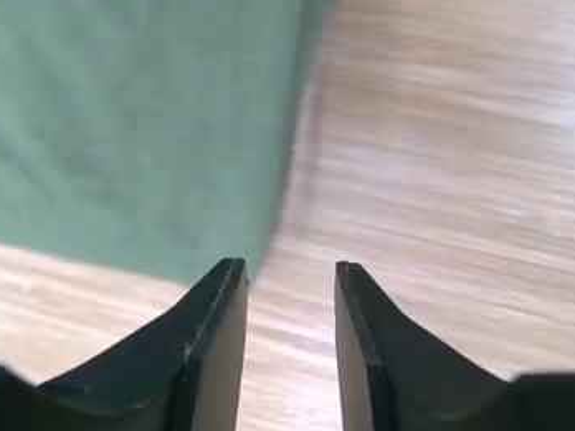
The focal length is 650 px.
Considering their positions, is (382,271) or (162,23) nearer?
(162,23)

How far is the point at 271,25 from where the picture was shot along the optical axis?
18.4cm

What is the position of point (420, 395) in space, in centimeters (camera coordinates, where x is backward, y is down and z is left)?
(-7.0, 2.0, -1.4)

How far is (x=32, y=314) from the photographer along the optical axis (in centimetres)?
26.5

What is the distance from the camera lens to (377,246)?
21.0 centimetres

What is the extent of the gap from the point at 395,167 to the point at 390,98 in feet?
0.072

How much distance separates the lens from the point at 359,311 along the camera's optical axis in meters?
0.106

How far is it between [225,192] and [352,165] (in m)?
0.044

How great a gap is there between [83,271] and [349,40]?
0.445ft

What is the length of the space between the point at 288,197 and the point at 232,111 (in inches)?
1.30

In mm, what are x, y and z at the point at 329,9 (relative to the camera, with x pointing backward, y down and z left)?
(-178, -57, -12)

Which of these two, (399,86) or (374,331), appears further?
(399,86)

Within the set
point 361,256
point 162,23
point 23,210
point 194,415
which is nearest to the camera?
point 194,415

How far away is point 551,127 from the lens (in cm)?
17.8

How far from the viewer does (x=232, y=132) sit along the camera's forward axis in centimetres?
20.3

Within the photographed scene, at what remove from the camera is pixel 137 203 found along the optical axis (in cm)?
22.5

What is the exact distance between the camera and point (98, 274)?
24.6 centimetres

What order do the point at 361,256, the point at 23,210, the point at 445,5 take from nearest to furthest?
the point at 445,5 → the point at 361,256 → the point at 23,210

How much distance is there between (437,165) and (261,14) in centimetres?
6.8

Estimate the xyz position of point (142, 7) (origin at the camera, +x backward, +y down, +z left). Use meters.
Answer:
(-0.191, -0.062, 0.043)

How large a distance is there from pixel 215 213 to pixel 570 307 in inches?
4.66

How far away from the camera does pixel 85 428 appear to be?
0.045 m
